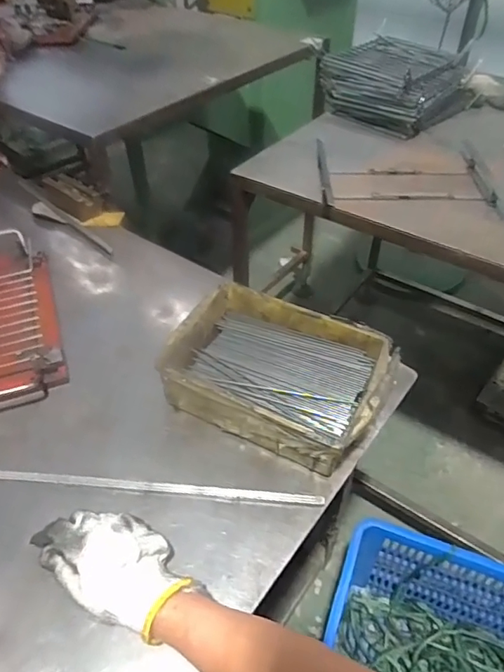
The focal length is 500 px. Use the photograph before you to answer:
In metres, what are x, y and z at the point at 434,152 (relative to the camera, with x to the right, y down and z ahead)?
(0.327, -0.329, 0.901)

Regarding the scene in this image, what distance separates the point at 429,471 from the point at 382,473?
13.7 centimetres

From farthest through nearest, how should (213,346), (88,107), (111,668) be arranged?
1. (88,107)
2. (213,346)
3. (111,668)

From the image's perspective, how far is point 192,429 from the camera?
61.4 centimetres

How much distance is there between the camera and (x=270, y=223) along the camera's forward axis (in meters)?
2.00

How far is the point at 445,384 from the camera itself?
1618 mm

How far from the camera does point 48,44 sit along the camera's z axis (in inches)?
49.71

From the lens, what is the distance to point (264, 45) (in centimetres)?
146.0

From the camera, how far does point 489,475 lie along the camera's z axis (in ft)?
4.40

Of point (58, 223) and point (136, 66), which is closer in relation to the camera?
point (58, 223)

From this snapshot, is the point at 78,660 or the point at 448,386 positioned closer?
the point at 78,660

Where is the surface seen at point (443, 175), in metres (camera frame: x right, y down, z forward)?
(0.322, -0.270, 0.844)

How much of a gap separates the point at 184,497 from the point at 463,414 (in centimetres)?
119.1

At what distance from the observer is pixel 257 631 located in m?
0.38

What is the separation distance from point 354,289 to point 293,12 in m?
0.97

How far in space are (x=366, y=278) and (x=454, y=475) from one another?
2.372 feet

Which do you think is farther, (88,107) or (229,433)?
(88,107)

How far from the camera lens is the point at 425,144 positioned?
3.029 feet

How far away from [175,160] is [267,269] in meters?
0.75

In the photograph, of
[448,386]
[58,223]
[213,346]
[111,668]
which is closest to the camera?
[111,668]

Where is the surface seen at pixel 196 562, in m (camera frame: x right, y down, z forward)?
(-0.056, 0.225, 0.500)

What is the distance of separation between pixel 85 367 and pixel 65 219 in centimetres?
39.0

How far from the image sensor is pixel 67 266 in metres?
0.85
